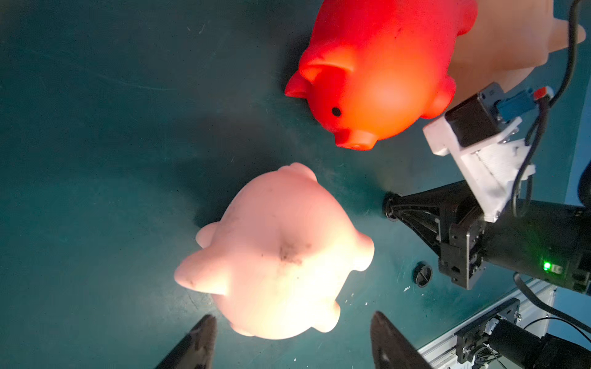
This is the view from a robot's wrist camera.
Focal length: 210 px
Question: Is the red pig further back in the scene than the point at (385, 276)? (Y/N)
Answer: N

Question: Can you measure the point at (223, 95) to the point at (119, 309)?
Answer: 7.6 inches

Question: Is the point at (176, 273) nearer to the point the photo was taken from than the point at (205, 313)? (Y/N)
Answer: Y

